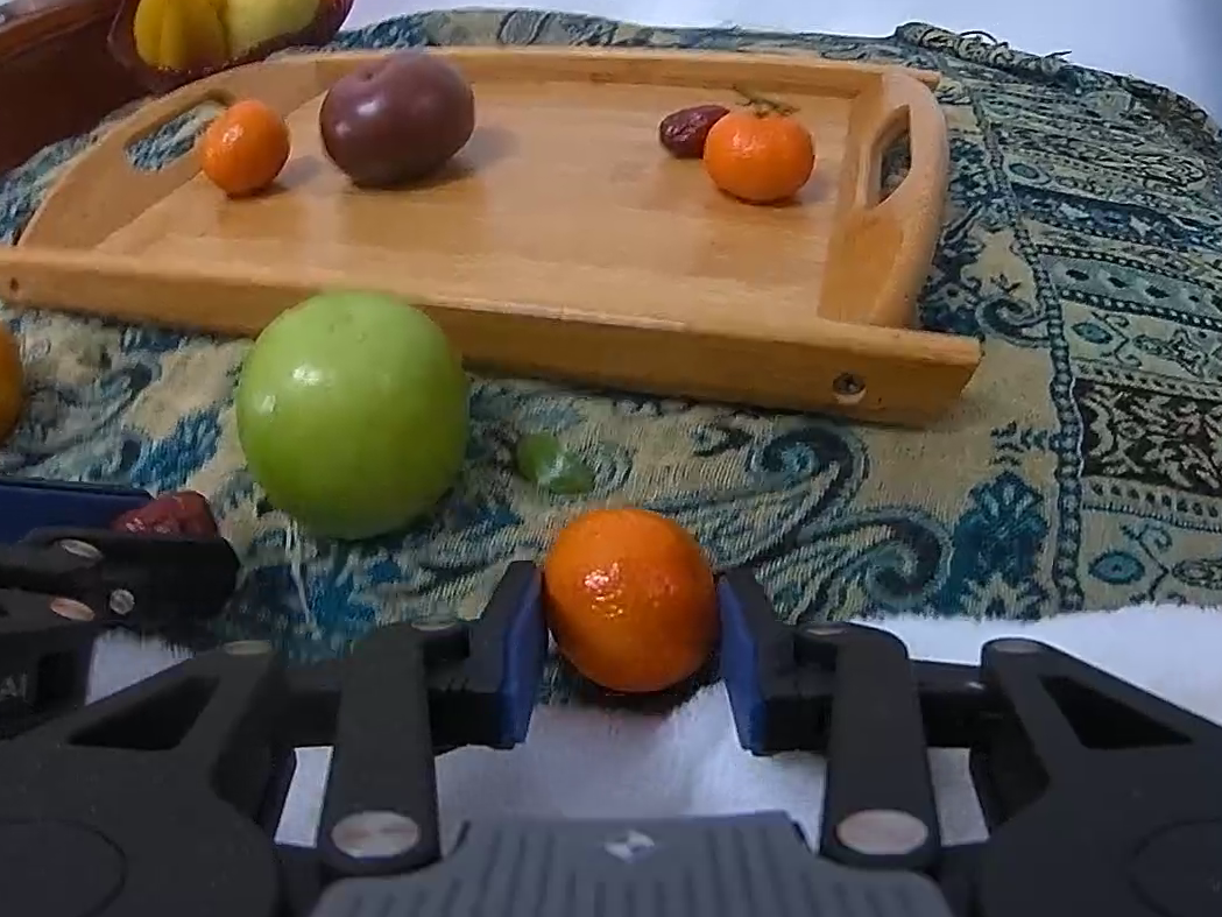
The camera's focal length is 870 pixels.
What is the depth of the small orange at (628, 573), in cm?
14.3
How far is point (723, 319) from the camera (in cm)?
21.5
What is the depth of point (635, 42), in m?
0.564
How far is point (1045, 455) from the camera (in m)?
0.208
